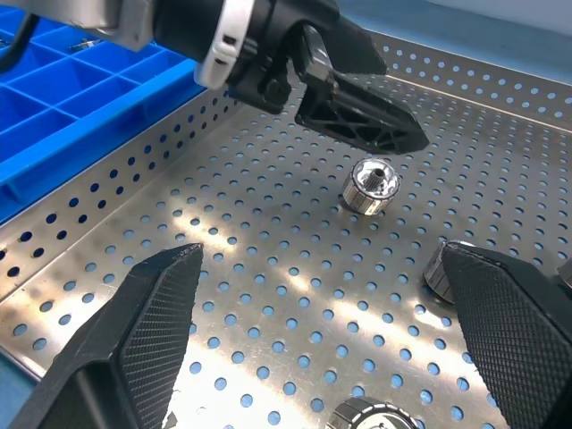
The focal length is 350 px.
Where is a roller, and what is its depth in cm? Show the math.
Position in the image: (372, 183)
Opposite edges: (357, 212), (385, 161)
Size in pixels = √((385 − 357)² + (212 − 161)²) = 58 px
Actual size ≈ 4.4 cm
Distance = focal length × actual size ÷ size in pixels = 350 × 4.4 ÷ 58 = 26.6 cm
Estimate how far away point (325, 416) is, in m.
0.177
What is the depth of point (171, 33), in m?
0.154
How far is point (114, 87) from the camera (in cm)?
29.5
